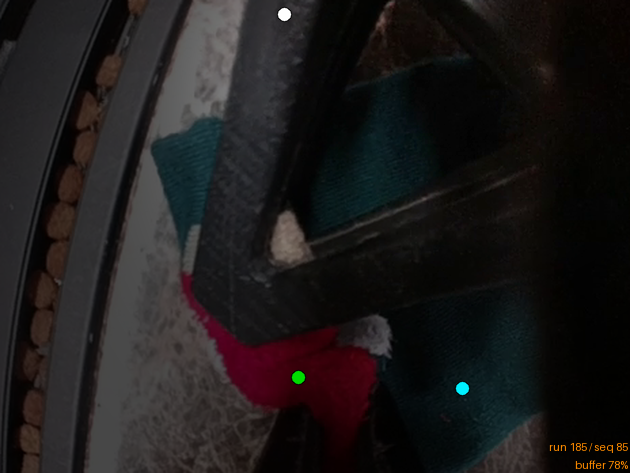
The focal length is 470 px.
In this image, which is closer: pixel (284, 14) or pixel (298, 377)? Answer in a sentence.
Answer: It looks like pixel (284, 14) is nearer.
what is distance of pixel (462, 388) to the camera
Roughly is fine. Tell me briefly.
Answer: Roughly 9 cm from the viewpoint.
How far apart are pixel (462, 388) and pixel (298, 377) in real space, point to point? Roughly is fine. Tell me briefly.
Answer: approx 4 cm
